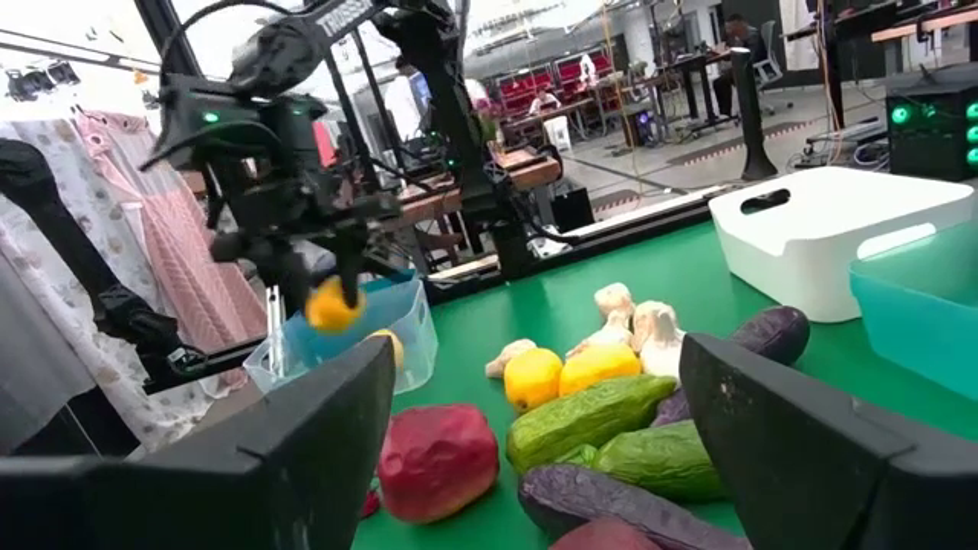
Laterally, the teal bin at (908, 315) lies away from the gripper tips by 252 mm right.
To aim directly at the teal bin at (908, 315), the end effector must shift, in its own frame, down.
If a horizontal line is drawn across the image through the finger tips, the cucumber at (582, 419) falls below it.
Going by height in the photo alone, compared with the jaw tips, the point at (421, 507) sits lower.
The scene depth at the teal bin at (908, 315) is 318 mm.
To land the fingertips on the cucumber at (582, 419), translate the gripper 49 mm right, 154 mm down and 188 mm forward.
